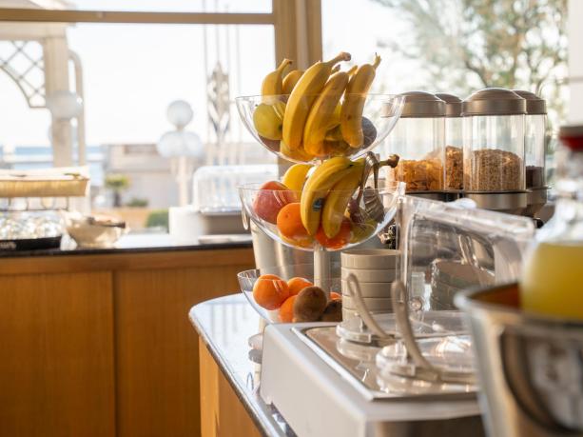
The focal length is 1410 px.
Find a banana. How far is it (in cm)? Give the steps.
Position in the image: (306, 99)
Edges: (283, 140), (340, 52)
Apparent size = √((340 - 283)² + (140 - 52)²) = 105 px
True size ≈ 18.6 cm
Distance from the camera = focal length · true size / apparent size = 1410 · 18.6 / 105 = 249.8 cm
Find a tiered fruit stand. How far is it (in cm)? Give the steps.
Position in the image: (332, 162)
Edges: (317, 284), (330, 61)
Apparent size = √((330 - 317)² + (284 - 61)²) = 223 px
True size ≈ 39.9 cm
Distance from the camera = focal length · true size / apparent size = 1410 · 39.9 / 223 = 252.3 cm
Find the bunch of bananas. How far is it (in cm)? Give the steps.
Position in the image: (317, 109)
Edges: (254, 124), (365, 97)
Apparent size = √((365 - 254)² + (124 - 97)²) = 114 px
True size ≈ 20.5 cm
Distance from the camera = focal length · true size / apparent size = 1410 · 20.5 / 114 = 253.6 cm
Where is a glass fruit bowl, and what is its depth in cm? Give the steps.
Position in the image: (320, 125)
Edges: (245, 125), (396, 123)
Apparent size = √((396 - 245)² + (125 - 123)²) = 151 px
True size ≈ 27.4 cm
Distance from the camera = focal length · true size / apparent size = 1410 · 27.4 / 151 = 255.9 cm
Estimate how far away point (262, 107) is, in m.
2.579
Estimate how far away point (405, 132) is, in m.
2.937
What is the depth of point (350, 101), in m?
2.511
